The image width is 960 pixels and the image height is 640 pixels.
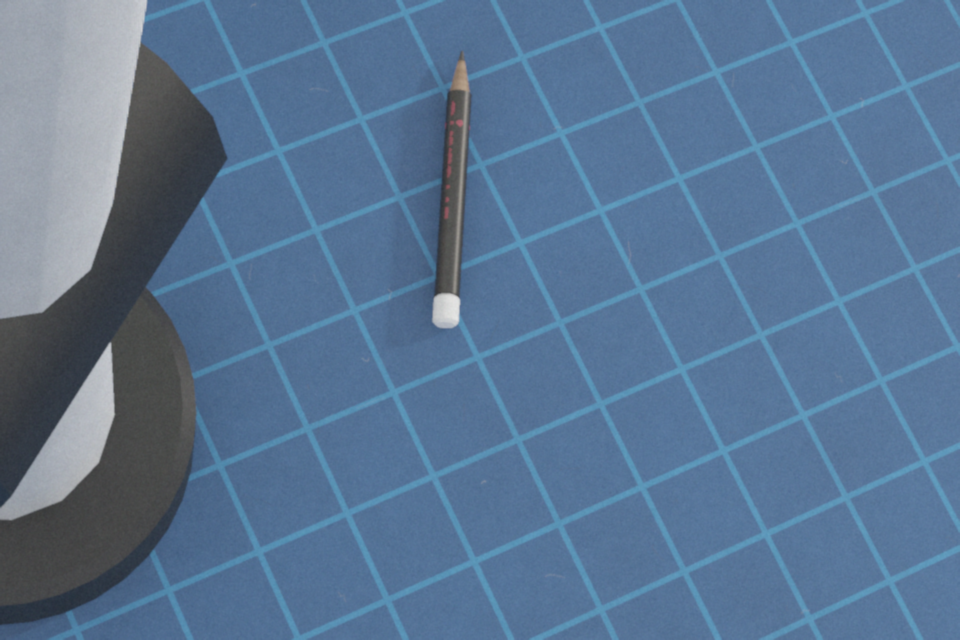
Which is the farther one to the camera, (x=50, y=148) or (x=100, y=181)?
(x=100, y=181)

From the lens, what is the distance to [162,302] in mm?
704

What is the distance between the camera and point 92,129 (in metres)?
0.402

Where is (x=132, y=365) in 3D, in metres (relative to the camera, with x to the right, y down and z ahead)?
(-0.101, 0.013, 0.660)

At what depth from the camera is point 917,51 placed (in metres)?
0.769

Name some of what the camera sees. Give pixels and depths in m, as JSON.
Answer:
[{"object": "pen", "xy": [452, 200], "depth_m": 0.719}]

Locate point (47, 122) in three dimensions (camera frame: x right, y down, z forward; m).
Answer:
(-0.072, -0.033, 0.377)

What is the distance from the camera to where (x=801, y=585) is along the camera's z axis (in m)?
0.703

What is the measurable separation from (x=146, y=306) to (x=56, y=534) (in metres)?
0.072

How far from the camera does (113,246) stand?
49.8 centimetres

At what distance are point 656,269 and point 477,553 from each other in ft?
0.365

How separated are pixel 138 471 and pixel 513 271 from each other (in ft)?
0.470

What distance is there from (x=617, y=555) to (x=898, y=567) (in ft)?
0.292

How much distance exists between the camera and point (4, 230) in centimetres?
42.2

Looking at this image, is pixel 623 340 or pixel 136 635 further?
pixel 623 340

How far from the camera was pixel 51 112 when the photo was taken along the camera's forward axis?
37.4 centimetres

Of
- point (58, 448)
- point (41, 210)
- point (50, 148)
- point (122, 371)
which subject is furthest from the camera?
point (122, 371)

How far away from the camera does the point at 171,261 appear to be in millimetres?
708
